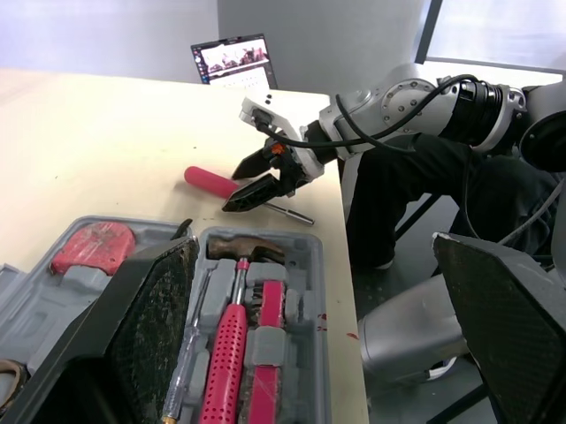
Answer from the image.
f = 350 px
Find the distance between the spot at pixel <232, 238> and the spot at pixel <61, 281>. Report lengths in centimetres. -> 14.9 centimetres
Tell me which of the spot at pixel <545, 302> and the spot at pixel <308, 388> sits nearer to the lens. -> the spot at pixel <545, 302>
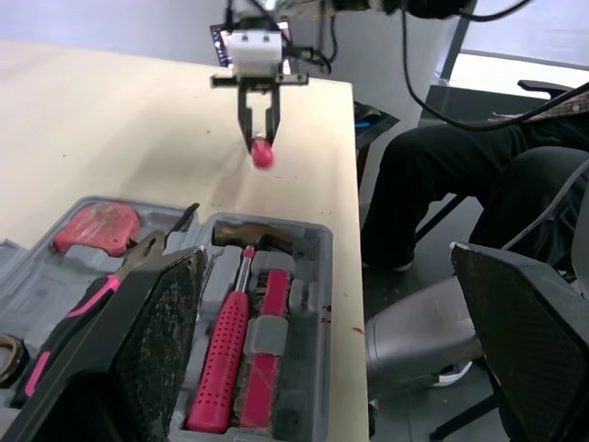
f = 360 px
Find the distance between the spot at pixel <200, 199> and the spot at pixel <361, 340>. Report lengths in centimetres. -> 21.8 centimetres
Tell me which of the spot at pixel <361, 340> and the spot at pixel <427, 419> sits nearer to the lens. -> the spot at pixel <361, 340>
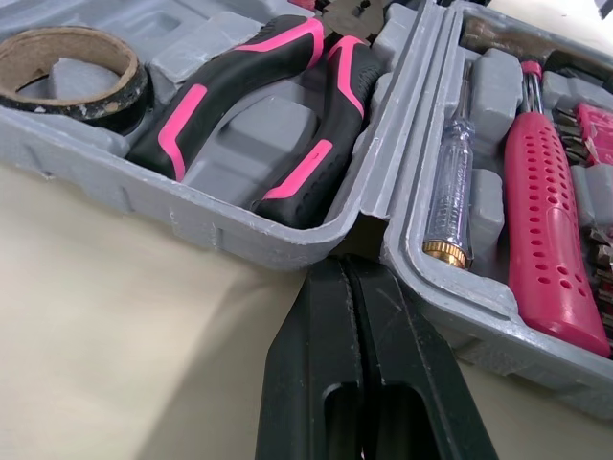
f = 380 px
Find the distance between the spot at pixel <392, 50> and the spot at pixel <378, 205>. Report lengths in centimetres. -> 9.0 centimetres
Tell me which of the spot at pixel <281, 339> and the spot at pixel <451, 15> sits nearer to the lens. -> the spot at pixel <281, 339>
